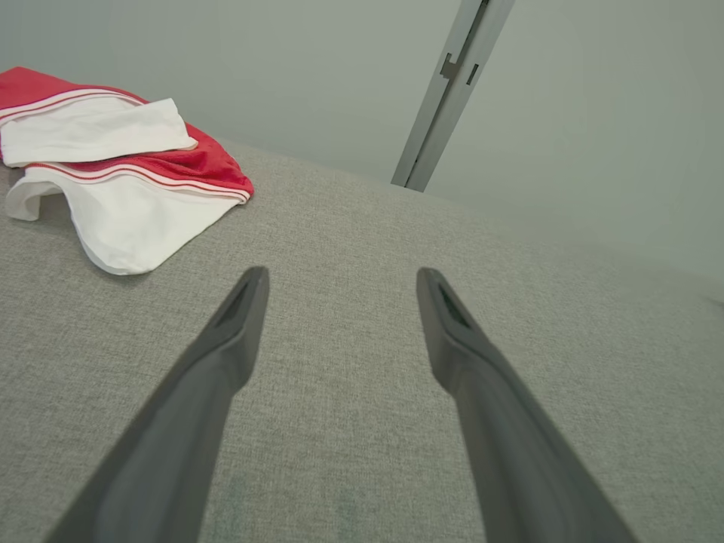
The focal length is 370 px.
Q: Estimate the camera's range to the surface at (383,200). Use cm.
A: 39.7 cm
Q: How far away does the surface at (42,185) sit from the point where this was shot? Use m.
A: 0.197 m
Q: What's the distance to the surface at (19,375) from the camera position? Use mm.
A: 151 mm
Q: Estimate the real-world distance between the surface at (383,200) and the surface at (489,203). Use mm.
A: 484 mm
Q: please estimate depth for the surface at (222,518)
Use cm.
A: 14.4 cm
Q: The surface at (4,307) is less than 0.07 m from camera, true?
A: No
